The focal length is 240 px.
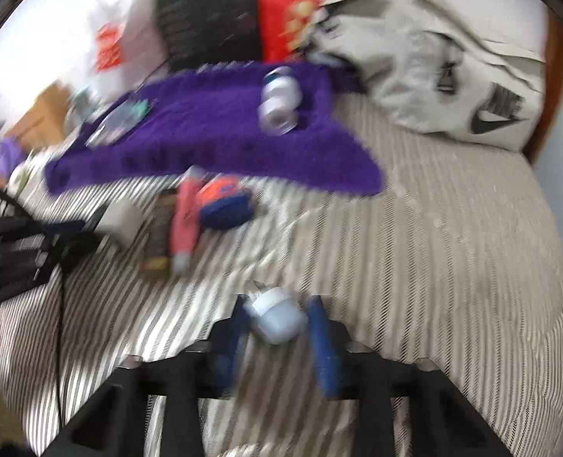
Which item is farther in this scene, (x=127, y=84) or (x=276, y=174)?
(x=127, y=84)

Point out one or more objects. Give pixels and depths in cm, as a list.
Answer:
- small white round plug (276, 316): 10.1 cm

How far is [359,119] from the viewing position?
0.242m

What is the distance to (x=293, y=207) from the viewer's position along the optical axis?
0.550 feet

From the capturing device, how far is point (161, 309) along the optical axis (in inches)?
5.02

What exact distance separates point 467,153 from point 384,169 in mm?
143

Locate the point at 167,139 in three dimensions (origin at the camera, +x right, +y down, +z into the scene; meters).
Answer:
(-0.094, -0.075, 0.171)

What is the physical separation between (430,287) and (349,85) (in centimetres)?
28.3

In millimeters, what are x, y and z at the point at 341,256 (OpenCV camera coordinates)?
(37, 17, 144)

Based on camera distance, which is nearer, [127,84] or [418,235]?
[418,235]

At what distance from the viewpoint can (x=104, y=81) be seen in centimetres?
32.8

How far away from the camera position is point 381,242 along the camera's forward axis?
0.148 m

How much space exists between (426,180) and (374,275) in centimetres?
11.5

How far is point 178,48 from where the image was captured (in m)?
0.332

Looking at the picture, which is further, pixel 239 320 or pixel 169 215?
pixel 169 215

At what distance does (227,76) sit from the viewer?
11.57 inches

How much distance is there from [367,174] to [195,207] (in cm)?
12.9

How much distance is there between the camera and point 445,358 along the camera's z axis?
0.100m
